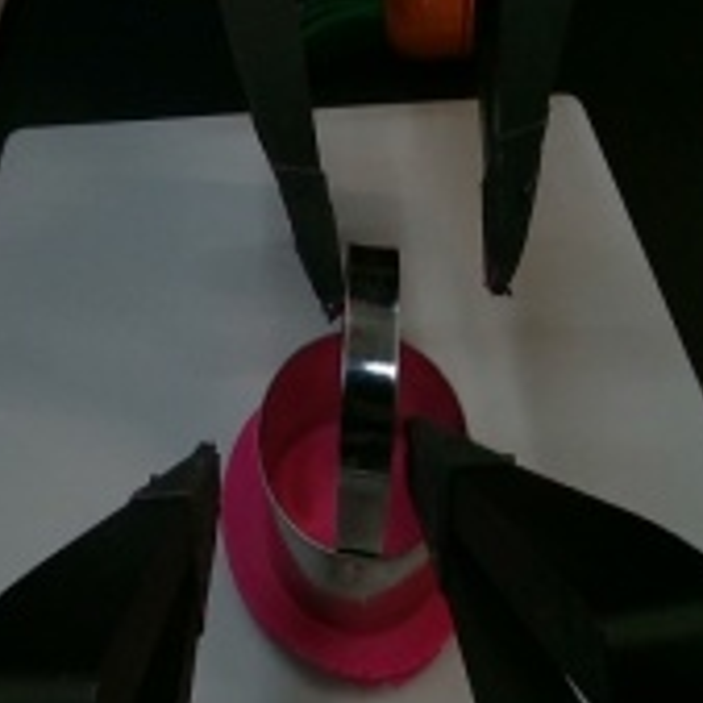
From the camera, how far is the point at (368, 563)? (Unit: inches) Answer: about 6.1 in
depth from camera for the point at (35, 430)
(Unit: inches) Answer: about 8.6 in
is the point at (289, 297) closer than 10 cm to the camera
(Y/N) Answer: N
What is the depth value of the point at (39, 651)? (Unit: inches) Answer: about 2.8 in
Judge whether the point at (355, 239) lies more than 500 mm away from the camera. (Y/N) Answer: N
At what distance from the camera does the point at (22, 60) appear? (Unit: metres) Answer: about 0.327 m
